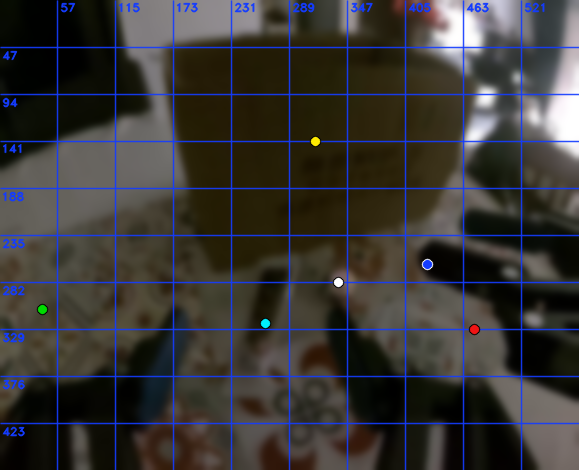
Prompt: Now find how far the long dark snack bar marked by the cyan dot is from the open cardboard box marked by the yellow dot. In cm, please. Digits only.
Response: 11.8

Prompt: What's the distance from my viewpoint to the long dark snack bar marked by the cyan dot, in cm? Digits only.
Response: 17.9

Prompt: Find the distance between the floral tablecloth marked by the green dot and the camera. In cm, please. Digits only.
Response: 18.2

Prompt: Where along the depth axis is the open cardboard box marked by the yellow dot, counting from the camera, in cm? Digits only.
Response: 16.1

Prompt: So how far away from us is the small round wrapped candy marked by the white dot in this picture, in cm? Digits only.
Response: 20.4

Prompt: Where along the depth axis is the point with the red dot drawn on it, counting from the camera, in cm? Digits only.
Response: 19.3

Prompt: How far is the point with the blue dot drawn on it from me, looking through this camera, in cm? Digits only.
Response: 11.9

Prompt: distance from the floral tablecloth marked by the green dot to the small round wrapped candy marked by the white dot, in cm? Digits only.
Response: 26.4

